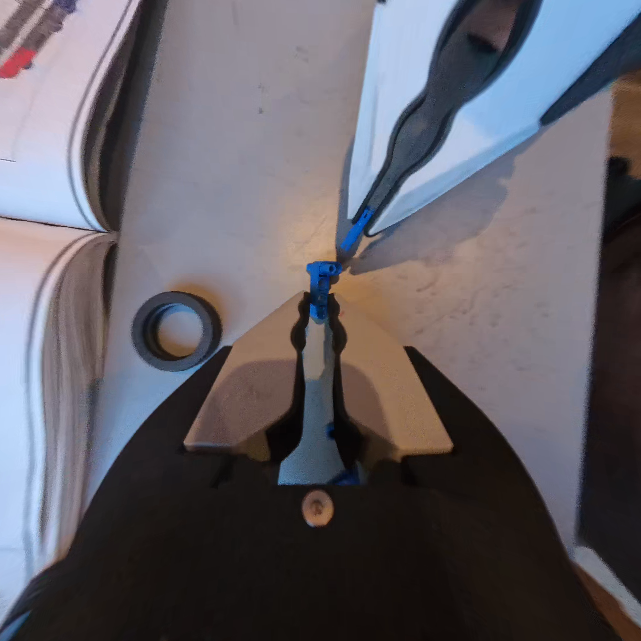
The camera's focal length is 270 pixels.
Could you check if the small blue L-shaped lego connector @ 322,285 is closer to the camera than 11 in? yes
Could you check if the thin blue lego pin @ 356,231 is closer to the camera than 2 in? no
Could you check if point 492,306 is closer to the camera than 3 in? no
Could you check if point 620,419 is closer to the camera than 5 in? no
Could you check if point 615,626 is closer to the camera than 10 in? no
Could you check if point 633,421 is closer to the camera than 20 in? yes
